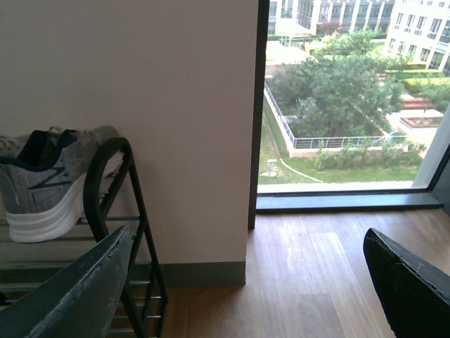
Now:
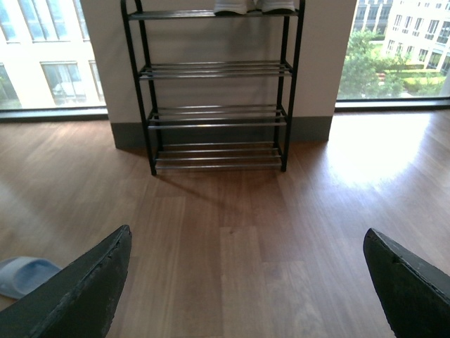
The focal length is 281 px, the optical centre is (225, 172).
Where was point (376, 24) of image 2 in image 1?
[378, 23]
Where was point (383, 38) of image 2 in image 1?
[385, 36]
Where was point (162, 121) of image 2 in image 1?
hidden
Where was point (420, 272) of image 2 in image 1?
on the gripper
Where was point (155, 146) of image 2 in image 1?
hidden
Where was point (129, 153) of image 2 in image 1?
hidden
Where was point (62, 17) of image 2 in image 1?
hidden
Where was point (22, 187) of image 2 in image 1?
hidden
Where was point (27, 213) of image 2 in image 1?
hidden
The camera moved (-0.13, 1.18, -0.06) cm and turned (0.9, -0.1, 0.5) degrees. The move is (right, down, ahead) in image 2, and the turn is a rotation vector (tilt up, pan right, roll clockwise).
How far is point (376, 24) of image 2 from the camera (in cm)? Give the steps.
In image 1: (378, 23)
Lens distortion: small
Without the rotation = (378, 23) rotated by (-0.9, 0.1, -0.5) degrees = (376, 27)
Parallax in y = 27 - 24 = 3 px, too small to triangulate
Depth ≈ 130.2 cm
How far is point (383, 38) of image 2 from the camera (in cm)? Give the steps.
In image 1: (385, 36)
Lens distortion: small
Without the rotation = (385, 36) rotated by (-0.9, 0.1, -0.5) degrees = (383, 40)
Parallax in y = 40 - 38 = 2 px, too small to triangulate
Depth ≈ 133.9 cm
